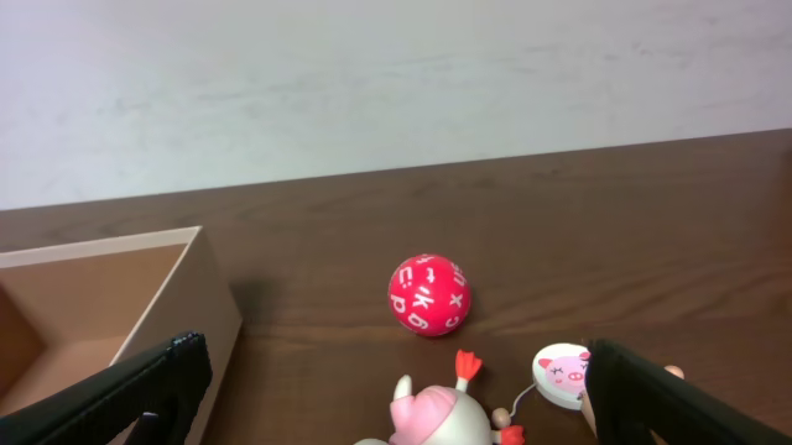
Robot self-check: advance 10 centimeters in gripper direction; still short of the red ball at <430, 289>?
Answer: Yep
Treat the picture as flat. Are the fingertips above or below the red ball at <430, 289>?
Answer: In the picture, the fingertips are below the red ball at <430, 289>.
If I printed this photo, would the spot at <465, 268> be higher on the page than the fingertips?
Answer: Yep.
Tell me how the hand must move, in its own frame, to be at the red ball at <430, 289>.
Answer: Go 2.5 centimeters to the right, 9.1 centimeters down and 16.6 centimeters forward.
